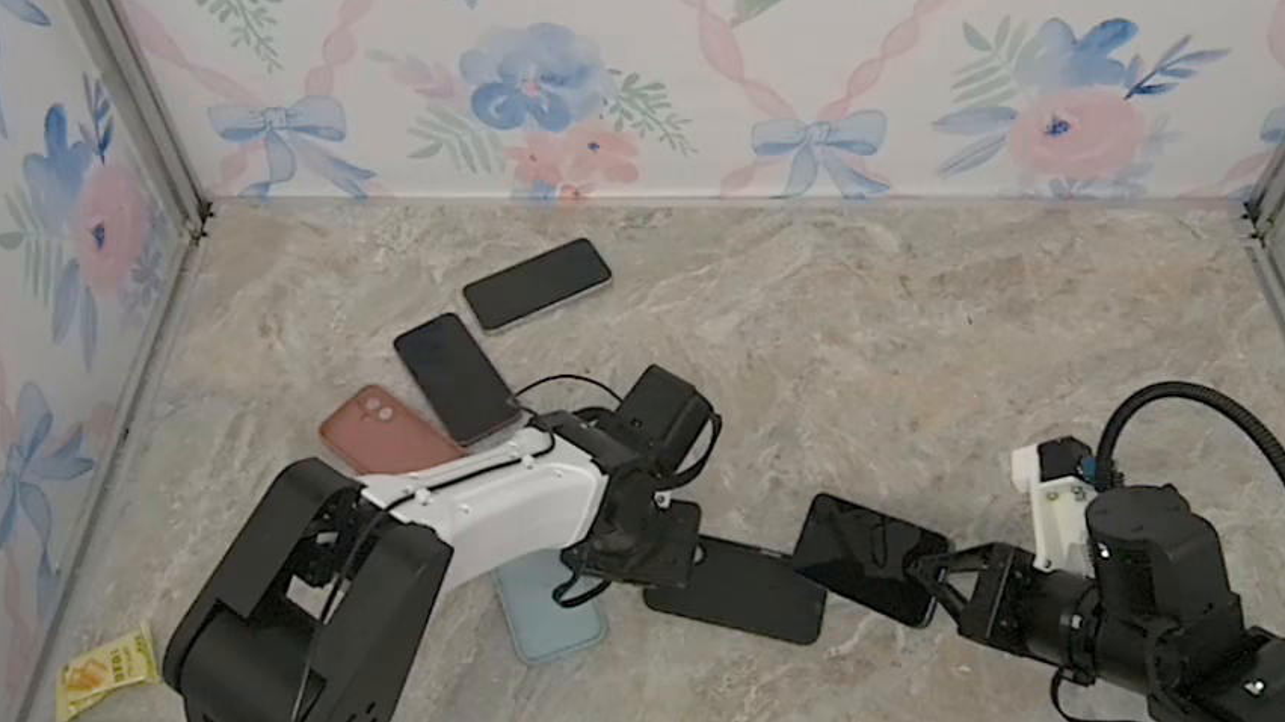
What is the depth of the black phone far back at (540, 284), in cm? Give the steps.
Actual size ≈ 14.8 cm
Opposite edges: (473, 310), (606, 257)
Size in pixels = sqrt((606 - 473)^2 + (310 - 257)^2) = 143 px
Focal length ≈ 1130 px
Distance from the camera = focal length * actual size / size in pixels = 1130 * 14.8 / 143 = 117.0 cm
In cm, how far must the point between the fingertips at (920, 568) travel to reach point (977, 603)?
9.5
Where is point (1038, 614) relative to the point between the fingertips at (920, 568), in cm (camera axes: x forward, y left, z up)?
-10.6, -5.1, -0.6
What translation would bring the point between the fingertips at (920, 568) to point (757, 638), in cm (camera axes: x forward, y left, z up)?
11.1, 10.9, -8.1
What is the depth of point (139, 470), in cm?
104.1
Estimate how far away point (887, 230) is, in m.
1.22
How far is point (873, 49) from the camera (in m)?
1.12
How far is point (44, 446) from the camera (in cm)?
99.2
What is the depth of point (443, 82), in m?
1.15
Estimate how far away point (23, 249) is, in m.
0.96
